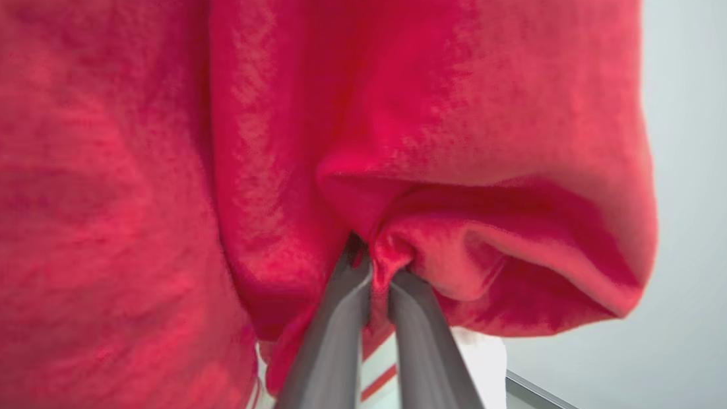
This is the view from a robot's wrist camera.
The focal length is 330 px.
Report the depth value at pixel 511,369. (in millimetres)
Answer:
629 mm.
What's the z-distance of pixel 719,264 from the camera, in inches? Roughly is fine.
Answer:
16 in.
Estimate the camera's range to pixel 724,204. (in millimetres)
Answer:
382 mm.
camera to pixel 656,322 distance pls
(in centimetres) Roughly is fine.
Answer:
47 cm.
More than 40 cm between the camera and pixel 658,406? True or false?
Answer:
True.
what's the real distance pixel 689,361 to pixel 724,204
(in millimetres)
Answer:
250 mm.
